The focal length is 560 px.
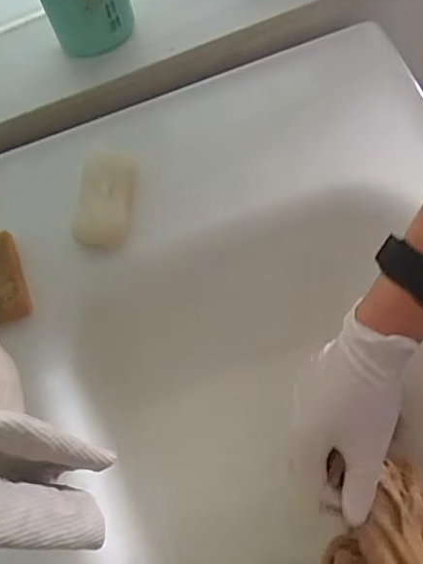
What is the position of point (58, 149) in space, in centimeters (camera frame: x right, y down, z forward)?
(-13.8, -11.9, 51.6)

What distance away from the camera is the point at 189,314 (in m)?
0.516

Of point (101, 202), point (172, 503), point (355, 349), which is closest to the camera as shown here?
point (355, 349)

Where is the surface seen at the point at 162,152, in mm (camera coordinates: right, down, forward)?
(-43, -113, 498)

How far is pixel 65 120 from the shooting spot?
0.533 metres

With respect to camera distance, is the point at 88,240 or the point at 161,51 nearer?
the point at 88,240

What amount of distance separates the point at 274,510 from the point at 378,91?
0.404m

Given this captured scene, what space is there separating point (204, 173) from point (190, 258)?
0.248ft

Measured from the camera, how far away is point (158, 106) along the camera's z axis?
1.691 feet

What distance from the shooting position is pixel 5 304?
45.4 centimetres

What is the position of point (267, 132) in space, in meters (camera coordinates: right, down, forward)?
(0.050, -0.134, 0.512)

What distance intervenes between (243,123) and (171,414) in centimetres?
27.7

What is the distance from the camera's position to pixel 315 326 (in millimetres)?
536

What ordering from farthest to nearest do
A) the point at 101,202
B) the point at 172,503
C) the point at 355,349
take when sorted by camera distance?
the point at 172,503 > the point at 101,202 > the point at 355,349

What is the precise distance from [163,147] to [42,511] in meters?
0.329

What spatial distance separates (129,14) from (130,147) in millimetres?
126

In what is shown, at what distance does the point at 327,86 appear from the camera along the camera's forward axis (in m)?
0.517

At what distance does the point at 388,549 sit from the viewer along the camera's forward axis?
0.372 m

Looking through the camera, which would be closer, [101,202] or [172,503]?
[101,202]

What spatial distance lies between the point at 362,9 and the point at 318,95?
122 mm

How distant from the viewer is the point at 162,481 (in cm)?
51.9

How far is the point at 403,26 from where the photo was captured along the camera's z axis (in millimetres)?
612
